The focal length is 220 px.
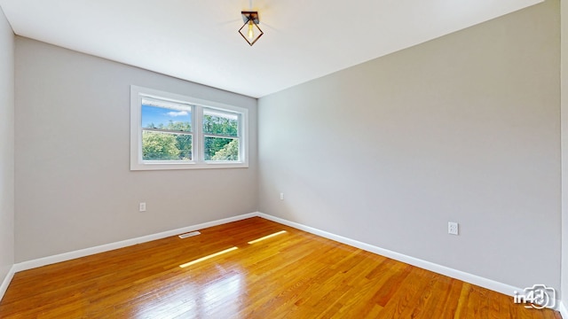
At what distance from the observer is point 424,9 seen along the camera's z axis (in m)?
1.84

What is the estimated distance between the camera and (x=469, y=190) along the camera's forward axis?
209 cm

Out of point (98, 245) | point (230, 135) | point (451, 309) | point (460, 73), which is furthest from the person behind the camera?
point (230, 135)

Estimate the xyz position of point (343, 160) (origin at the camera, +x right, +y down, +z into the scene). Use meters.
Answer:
(0.81, 0.02, 3.07)

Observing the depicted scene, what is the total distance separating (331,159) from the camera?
10.5ft

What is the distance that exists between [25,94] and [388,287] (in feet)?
13.2

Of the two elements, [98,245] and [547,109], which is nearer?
[547,109]

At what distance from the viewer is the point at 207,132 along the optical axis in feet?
12.5

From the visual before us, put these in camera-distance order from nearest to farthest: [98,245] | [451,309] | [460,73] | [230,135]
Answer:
[451,309]
[460,73]
[98,245]
[230,135]

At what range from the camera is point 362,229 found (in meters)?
2.87

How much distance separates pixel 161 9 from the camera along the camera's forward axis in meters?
1.85

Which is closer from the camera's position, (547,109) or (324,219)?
(547,109)

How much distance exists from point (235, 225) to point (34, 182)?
2486mm

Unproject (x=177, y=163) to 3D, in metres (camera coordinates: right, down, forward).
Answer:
(-1.61, 0.06, 3.39)

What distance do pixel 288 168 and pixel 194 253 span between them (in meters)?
1.91

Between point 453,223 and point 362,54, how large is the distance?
205 cm

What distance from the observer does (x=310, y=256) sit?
2.66m

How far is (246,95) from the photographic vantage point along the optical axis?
4.25 m

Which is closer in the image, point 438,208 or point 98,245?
point 438,208

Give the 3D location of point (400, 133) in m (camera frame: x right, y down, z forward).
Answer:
(1.32, -0.30, 2.53)

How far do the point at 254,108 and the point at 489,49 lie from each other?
3443 mm

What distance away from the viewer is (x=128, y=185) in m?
2.93

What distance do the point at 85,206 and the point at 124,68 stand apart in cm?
178
